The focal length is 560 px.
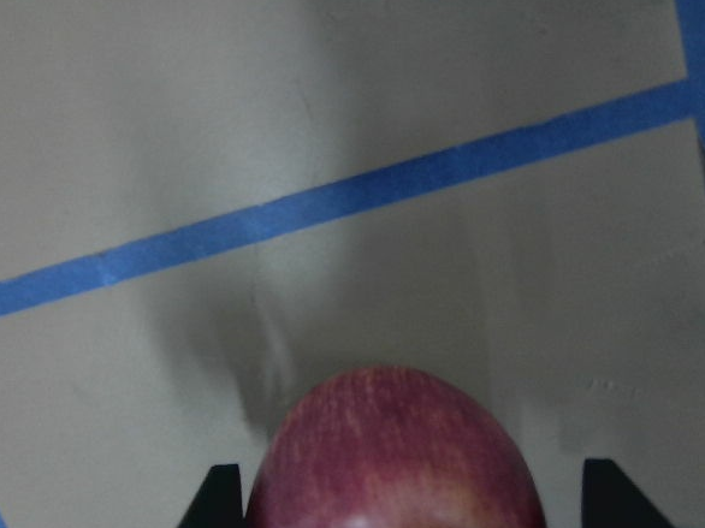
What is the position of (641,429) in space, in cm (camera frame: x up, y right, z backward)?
(-5.0, 8.7, -16.5)

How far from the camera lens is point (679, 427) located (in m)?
0.165

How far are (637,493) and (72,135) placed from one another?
16.4 cm

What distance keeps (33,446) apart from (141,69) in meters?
0.119

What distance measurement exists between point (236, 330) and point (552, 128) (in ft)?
0.339

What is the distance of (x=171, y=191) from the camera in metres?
0.153

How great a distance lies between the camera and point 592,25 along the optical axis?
0.139 m

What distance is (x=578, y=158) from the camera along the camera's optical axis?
0.147 m

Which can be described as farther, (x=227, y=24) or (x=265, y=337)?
(x=265, y=337)

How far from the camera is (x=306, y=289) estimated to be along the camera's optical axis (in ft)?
0.519

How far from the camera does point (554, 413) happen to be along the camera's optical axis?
16.5cm

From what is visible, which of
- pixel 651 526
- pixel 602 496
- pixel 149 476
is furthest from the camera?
pixel 149 476

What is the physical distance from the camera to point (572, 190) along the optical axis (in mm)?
149

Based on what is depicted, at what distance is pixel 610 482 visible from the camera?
5.04 inches

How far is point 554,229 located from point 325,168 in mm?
64

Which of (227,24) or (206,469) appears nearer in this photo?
(227,24)

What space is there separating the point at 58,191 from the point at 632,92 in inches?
6.07

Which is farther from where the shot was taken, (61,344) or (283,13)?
(61,344)

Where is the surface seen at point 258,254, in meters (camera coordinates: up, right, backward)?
(0.003, -0.026, -0.156)

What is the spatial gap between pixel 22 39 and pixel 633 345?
185 millimetres

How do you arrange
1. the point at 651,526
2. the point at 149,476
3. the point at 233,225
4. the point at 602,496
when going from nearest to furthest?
1. the point at 651,526
2. the point at 602,496
3. the point at 233,225
4. the point at 149,476

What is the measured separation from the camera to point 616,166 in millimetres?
147

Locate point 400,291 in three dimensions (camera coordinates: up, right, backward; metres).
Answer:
(-0.008, 0.013, -0.157)
